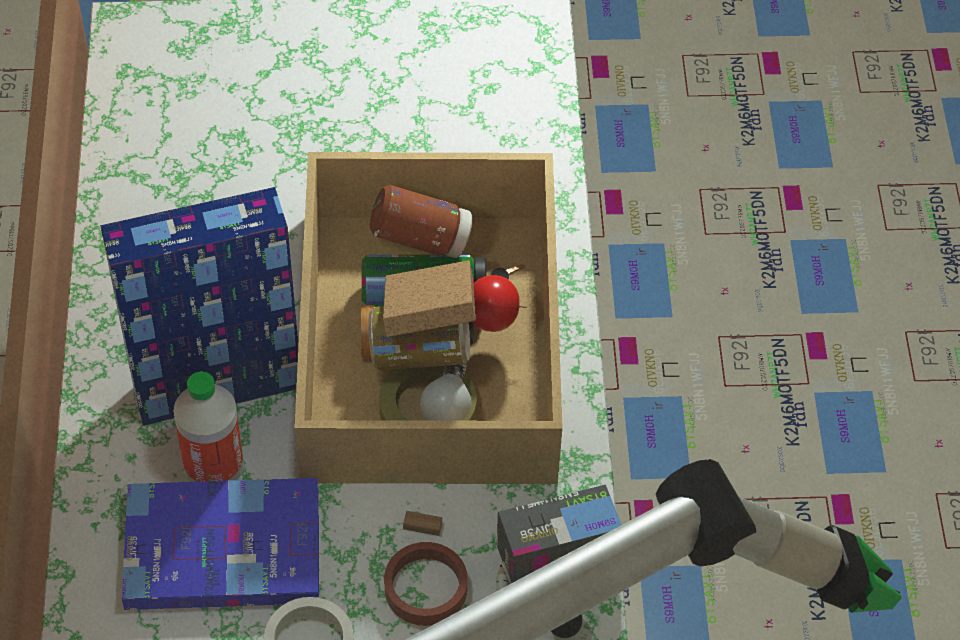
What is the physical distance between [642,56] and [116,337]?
5.516 ft

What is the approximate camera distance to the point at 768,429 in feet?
11.851

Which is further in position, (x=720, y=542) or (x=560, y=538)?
(x=560, y=538)

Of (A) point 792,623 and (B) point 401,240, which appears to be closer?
(B) point 401,240

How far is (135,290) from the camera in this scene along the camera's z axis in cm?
238.0

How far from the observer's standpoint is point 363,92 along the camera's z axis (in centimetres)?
289.9

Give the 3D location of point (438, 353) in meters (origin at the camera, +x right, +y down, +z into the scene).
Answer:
(-0.048, 0.039, 2.525)

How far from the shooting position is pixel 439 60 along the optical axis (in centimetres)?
293.3

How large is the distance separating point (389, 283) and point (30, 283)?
41.7cm

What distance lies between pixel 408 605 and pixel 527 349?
387 mm

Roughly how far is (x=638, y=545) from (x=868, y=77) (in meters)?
2.236

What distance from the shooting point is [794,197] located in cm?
389.5

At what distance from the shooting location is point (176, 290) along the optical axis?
7.877 feet

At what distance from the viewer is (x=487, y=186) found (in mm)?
2725

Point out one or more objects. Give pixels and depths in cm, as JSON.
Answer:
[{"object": "bulb", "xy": [447, 396], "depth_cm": 252.2}, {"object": "block", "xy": [422, 523], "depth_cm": 250.7}]

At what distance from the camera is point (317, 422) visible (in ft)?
8.062

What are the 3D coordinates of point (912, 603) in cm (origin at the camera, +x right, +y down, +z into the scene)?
(67.7, 44.4, 343.0)

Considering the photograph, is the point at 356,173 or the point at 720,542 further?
the point at 356,173
